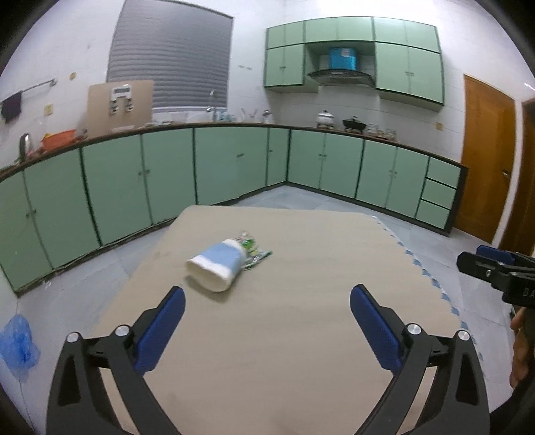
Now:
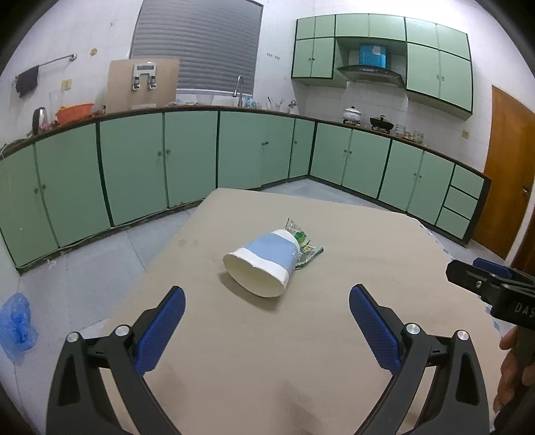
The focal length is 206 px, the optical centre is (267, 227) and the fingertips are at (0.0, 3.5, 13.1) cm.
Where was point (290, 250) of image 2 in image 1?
[234, 255]
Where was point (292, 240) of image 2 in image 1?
[237, 247]
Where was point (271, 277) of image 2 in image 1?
[217, 276]
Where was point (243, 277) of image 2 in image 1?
[200, 277]
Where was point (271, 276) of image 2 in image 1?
[217, 275]
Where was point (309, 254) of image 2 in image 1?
[256, 257]
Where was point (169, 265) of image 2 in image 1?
[147, 275]
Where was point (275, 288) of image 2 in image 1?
[221, 283]
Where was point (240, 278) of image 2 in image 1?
[198, 279]
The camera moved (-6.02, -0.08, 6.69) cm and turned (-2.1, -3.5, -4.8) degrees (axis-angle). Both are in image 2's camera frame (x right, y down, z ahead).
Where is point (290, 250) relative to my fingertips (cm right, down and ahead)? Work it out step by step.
In image 1: (234, 255)
Lens distortion: small
With the camera's turn undone = (234, 255) rotated by (2.1, 3.5, 4.8) degrees = (245, 245)
Parallax in x = 245 - 290 = -45 px
Pixels from centre = 245 - 267 = -22 px
Depth = (focal length * move right - pixels from centre * move ahead) / parallax = (206 * (-6.02) - (-22) * 6.69) / (-45) = (-1240.12 - (-147.18)) / (-45) = -1092.94 / (-45) = 24.3 cm
Right of the camera = (x - centre x) * depth / focal length = (290 - 267) * 24.3 / 206 = 2.7 cm
Down from the camera = (y - centre y) * depth / focal length = (250 - 227) * 24.3 / 206 = 2.7 cm
Offset = (right, down, depth) - fingertips = (2.7, 2.7, 24.3) - (0.0, 3.5, 13.1) = (2.7, -0.8, 11.2) cm
Would the fingertips close on that exact spot? no
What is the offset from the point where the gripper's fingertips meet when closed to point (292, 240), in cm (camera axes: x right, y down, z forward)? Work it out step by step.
In image 1: (237, 247)
Lens distortion: small
With the camera's turn undone = (237, 247) rotated by (2.1, 3.5, 4.8) degrees = (249, 237)
Parallax in x = 249 - 292 = -43 px
Pixels from centre = 249 - 267 = -18 px
Depth = (focal length * move right - pixels from centre * move ahead) / parallax = (206 * (-6.02) - (-18) * 6.69) / (-43) = (-1240.12 - (-120.42)) / (-43) = -1119.7 / (-43) = 26.0 cm
Right of the camera = (x - centre x) * depth / focal length = (292 - 267) * 26.0 / 206 = 3.2 cm
Down from the camera = (y - centre y) * depth / focal length = (240 - 227) * 26.0 / 206 = 1.6 cm
Offset = (right, down, depth) - fingertips = (3.2, 1.6, 26.0) - (0.0, 3.5, 13.1) = (3.2, -1.9, 12.9) cm
Would the fingertips close on that exact spot? no
